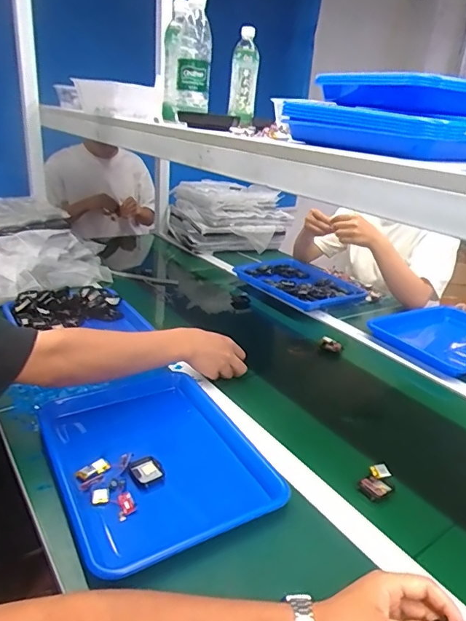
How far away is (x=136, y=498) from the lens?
1.874 feet

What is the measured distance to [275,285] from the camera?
122.3 centimetres

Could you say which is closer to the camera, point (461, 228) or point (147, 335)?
point (461, 228)

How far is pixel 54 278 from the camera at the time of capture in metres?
1.13

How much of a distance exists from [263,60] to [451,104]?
0.69 m

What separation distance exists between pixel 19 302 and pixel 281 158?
666 mm

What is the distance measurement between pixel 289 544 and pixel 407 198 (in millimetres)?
399

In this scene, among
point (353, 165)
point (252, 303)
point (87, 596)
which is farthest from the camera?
point (252, 303)

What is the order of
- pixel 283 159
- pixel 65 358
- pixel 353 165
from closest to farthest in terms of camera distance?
pixel 353 165 < pixel 283 159 < pixel 65 358

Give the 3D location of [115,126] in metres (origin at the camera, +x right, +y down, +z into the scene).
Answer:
(-0.241, -0.377, 0.951)

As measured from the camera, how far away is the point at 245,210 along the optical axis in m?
1.51

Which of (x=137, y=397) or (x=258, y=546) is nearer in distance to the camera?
(x=258, y=546)

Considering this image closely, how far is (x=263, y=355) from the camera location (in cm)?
151.0

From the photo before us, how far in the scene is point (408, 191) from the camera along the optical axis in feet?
1.50

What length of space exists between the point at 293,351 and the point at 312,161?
31.50 inches

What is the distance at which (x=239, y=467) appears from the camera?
61.1 centimetres

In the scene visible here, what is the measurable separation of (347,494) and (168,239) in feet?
3.93

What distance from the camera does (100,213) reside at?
1.75 metres

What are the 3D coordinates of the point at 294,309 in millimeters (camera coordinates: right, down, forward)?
(152, -4, 1146)

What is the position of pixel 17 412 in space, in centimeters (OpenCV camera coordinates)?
(-32.4, 15.3, 69.4)

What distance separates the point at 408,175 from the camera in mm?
446

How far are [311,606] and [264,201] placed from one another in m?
1.28

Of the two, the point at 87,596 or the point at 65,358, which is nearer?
the point at 87,596
